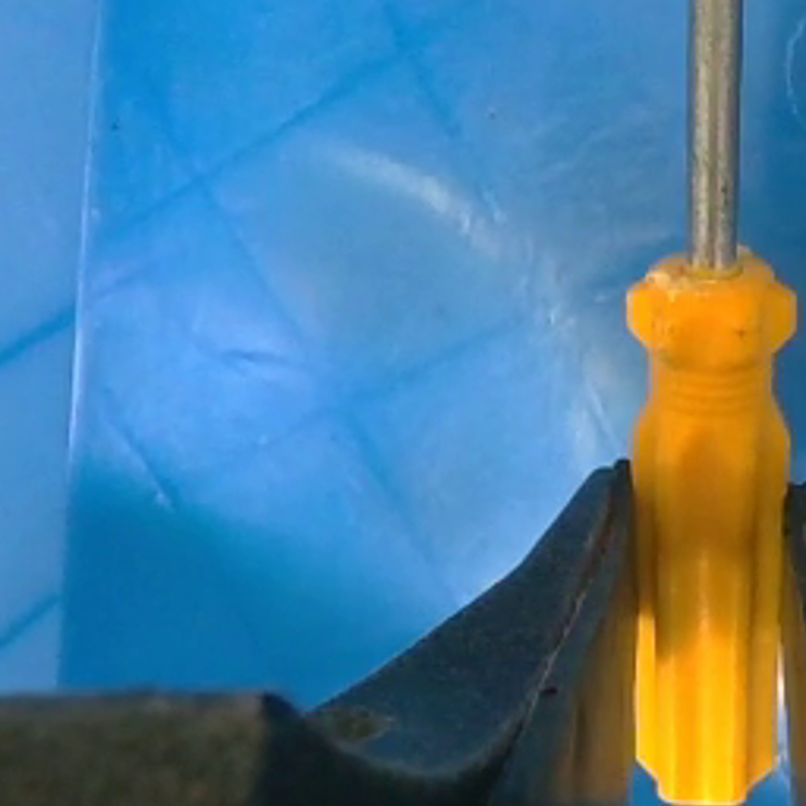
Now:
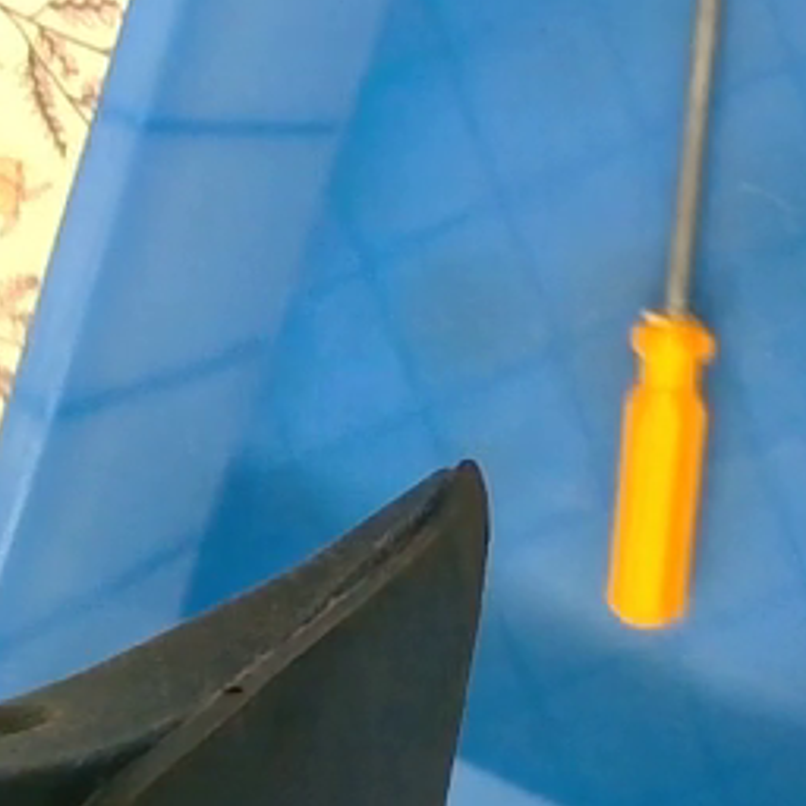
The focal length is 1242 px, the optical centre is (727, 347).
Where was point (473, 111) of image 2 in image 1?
out of view
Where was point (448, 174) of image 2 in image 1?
[302, 7]
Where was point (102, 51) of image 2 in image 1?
out of view
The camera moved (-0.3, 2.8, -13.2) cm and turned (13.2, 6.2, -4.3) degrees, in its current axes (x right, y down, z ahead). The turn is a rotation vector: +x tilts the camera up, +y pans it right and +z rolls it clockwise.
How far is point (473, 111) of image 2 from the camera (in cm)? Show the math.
Same point in image 1: out of view, so can't triangulate
Depth by eye: about 27.8 cm
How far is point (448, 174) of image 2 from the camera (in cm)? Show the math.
Same point in image 1: (302, 7)
Lens distortion: small
With the camera's turn undone = (302, 7) rotated by (-13.2, -6.2, 4.3) degrees = (182, 258)
Parallax in x = 182 - 448 = -266 px
Pixels from centre = 182 - 727 = -545 px
Depth = (focal length * move right - pixels from centre * move ahead) / parallax = (1242 * (-0.3) - (-545) * (-13.2)) / (-266) = (-372.6 - 7194) / (-266) = -7566.6 / (-266) = 28.4 cm
